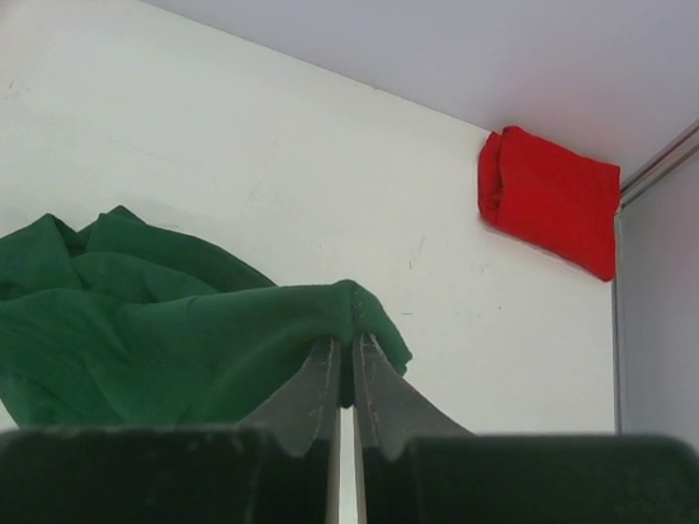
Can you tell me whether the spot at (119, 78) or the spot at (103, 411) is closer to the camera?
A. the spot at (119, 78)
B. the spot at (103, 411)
B. the spot at (103, 411)
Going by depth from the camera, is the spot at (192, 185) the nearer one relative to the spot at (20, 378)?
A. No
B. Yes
A. No
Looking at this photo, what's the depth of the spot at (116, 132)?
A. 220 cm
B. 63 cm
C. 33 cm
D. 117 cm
B. 63 cm
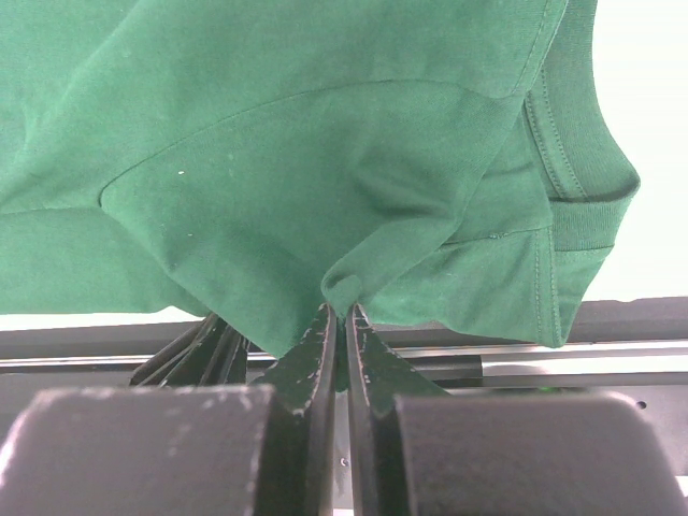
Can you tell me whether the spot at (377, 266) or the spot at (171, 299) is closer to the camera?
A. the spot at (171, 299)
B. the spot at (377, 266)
B. the spot at (377, 266)
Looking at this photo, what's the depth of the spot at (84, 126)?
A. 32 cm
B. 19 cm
B. 19 cm
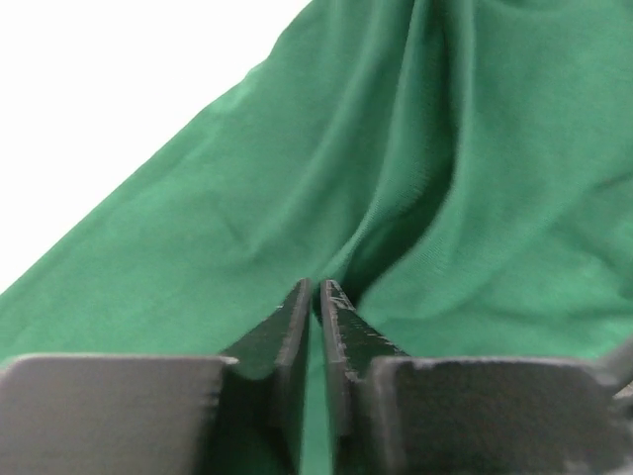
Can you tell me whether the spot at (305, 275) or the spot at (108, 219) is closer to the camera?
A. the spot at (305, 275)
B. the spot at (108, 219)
A. the spot at (305, 275)
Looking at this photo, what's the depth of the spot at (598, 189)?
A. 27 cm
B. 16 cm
B. 16 cm
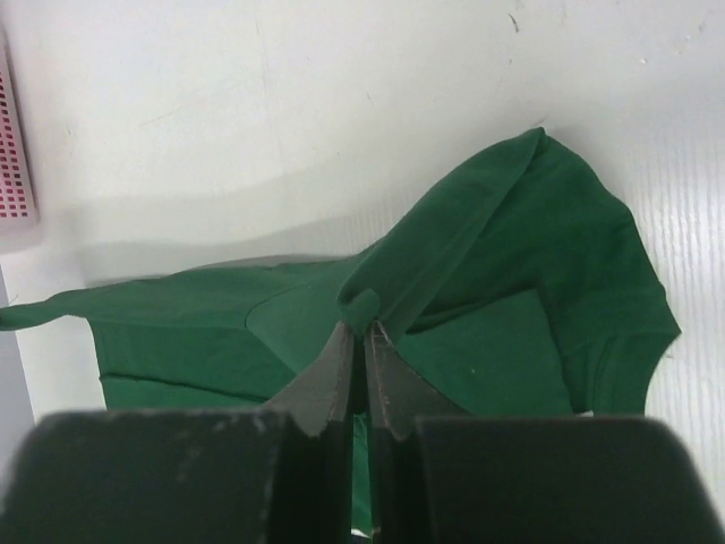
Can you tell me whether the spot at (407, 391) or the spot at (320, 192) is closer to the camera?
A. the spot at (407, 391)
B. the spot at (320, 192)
A. the spot at (407, 391)
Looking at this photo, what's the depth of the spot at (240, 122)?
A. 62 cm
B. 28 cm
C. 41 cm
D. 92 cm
C. 41 cm
